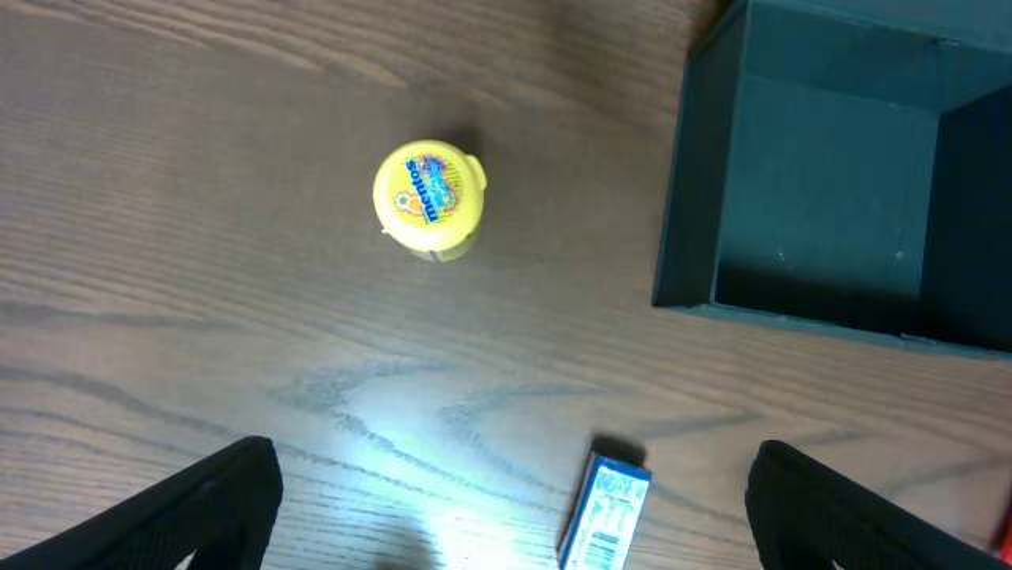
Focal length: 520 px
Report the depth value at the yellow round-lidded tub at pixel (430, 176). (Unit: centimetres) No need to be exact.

26cm

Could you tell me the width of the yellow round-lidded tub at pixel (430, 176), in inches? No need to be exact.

2in

